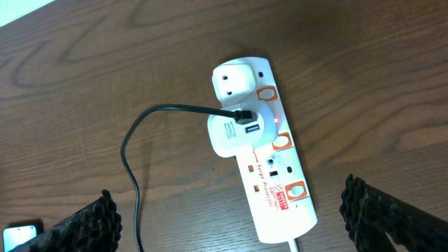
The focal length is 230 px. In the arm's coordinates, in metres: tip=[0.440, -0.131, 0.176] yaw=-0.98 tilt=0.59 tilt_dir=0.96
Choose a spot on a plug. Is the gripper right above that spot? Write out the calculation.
Plug: pixel (234, 136)
Going straight down, the gripper lands at: (256, 174)
Gap right in the picture ≈ -0.020 m
Gap up in the picture ≈ 0.041 m
Picture right, in the arm's axes = (cos(yaw), sin(yaw)) = (cos(-0.98), sin(-0.98)) = (0.557, -0.830)
Picture up, in the arm's axes = (-sin(yaw), cos(yaw)) = (0.830, 0.557)
Move = gap right × picture right + gap up × picture up = -0.020 × (0.557, -0.830) + 0.041 × (0.830, 0.557) = (0.023, 0.039) m
Goal = tip + move = (0.440, -0.131) + (0.023, 0.039) = (0.463, -0.092) m
Length of the move = √(0.023² + 0.039²) = 0.045 m
Lined up (within 0.02 m)? 0.045 ≥ 0.02, so no
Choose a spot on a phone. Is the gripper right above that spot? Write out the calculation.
Phone: pixel (17, 234)
Going straight down, the gripper lands at: (256, 174)
Gap right in the picture ≈ -0.374 m
Gap up in the picture ≈ -0.108 m
Picture right, in the arm's axes = (cos(yaw), sin(yaw)) = (cos(-0.98), sin(-0.98)) = (0.557, -0.830)
Picture up, in the arm's axes = (-sin(yaw), cos(yaw)) = (0.830, 0.557)
Move = gap right × picture right + gap up × picture up = -0.374 × (0.557, -0.830) + (-0.108) × (0.830, 0.557) = (-0.298, 0.250) m
Goal = tip + move = (0.440, -0.131) + (-0.298, 0.250) = (0.142, 0.119) m
Length of the move = √((-0.298)² + 0.250²) = 0.389 m
Lined up (within 0.02 m)? 0.389 ≥ 0.02, so no
